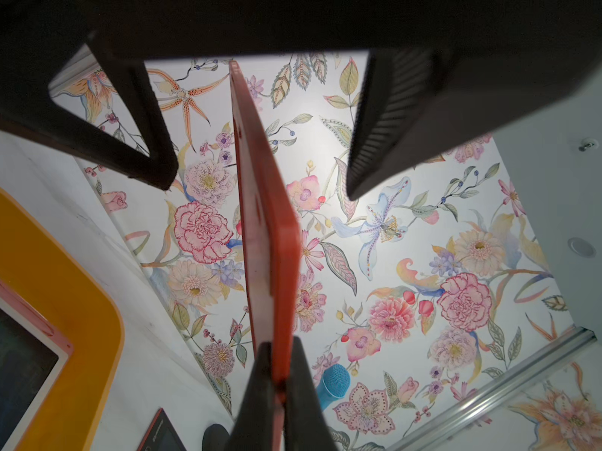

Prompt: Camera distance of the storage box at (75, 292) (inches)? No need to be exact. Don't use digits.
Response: eleven inches

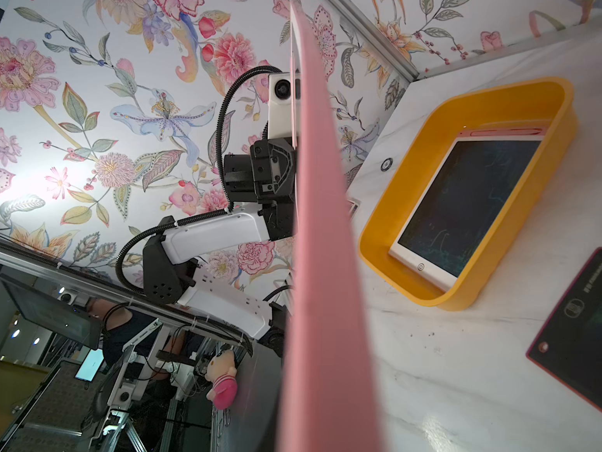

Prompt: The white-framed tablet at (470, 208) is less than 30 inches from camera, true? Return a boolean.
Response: true

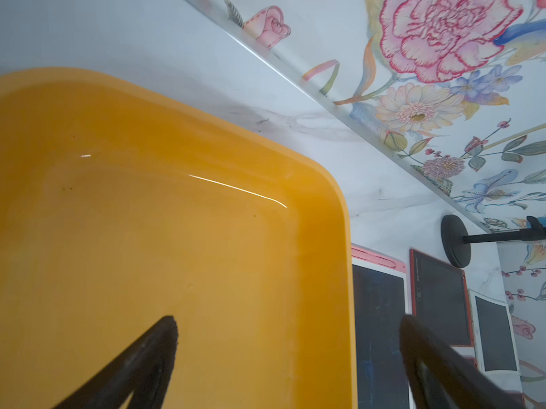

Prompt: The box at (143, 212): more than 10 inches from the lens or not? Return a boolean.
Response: false

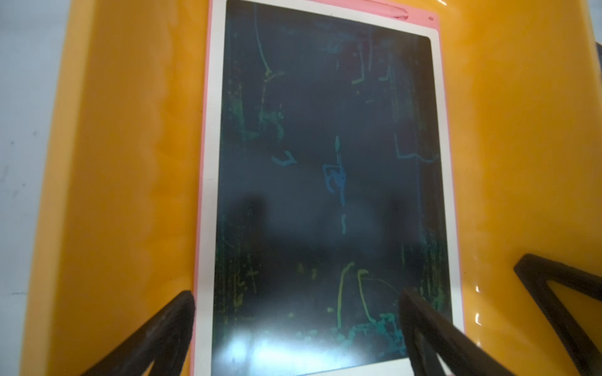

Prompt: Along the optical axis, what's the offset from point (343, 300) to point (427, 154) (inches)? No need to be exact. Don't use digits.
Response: one inch

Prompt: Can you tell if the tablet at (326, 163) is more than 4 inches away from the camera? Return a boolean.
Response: true

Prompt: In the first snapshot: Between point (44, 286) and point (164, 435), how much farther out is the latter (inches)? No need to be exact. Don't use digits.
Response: five inches

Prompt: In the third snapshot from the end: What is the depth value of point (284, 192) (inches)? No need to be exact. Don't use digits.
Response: thirteen inches

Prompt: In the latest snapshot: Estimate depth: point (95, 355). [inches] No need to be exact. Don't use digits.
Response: three inches

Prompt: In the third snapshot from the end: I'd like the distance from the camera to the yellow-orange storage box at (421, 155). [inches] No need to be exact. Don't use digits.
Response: twenty-one inches

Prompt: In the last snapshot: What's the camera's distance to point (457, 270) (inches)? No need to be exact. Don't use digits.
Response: six inches

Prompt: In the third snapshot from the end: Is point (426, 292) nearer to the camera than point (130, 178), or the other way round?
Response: point (426, 292)

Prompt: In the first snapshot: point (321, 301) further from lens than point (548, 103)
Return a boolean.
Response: true

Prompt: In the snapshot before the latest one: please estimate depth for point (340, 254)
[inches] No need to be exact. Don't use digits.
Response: eight inches

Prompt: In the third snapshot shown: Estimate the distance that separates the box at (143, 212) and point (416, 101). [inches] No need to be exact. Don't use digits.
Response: sixteen inches

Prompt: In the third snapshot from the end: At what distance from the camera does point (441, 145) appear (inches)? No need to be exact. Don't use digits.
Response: twenty-one inches

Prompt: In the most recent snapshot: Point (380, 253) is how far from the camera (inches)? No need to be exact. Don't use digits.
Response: six inches

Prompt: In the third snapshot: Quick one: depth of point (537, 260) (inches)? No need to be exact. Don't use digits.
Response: twenty-five inches

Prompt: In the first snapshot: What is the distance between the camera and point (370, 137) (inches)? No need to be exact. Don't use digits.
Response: three inches

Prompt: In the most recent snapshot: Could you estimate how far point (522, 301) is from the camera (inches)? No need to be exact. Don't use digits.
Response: six inches

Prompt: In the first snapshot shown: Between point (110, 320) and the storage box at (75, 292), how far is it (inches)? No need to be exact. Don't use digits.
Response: two inches

